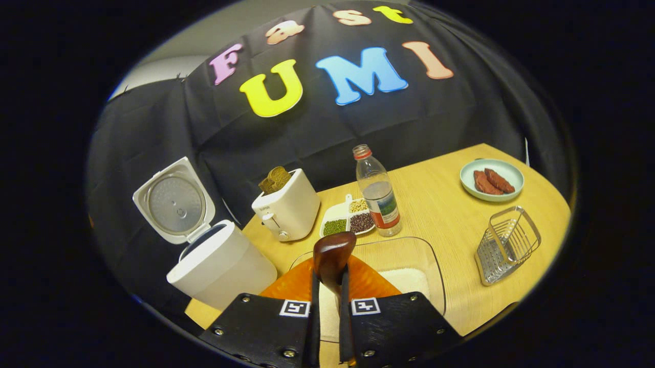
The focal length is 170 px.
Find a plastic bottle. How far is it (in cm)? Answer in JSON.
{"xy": [374, 182], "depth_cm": 29.3}
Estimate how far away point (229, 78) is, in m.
0.599
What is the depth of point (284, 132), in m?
0.729
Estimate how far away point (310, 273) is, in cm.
10.5
